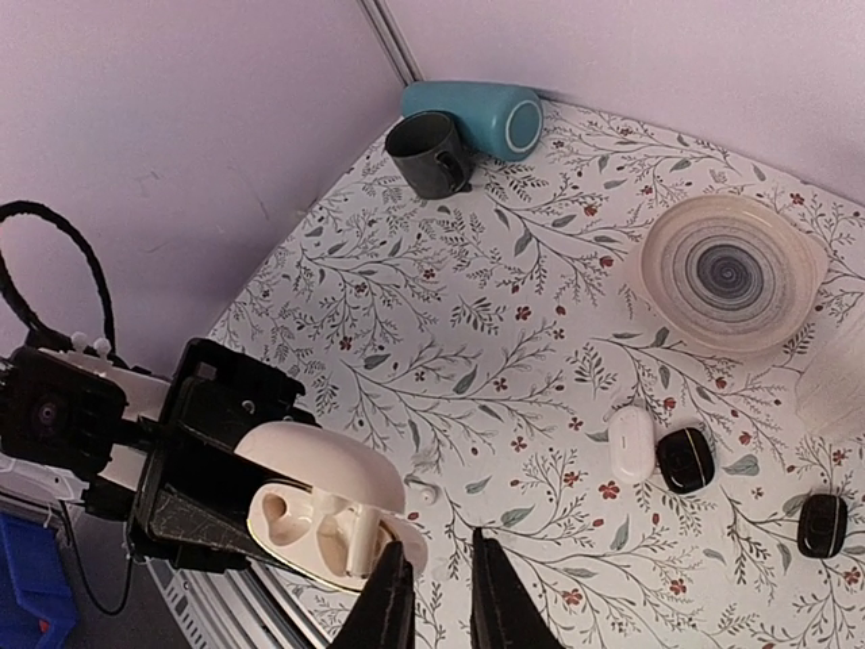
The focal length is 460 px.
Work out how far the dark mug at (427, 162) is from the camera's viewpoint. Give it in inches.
20.7 inches
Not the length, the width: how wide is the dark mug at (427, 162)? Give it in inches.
3.2 inches
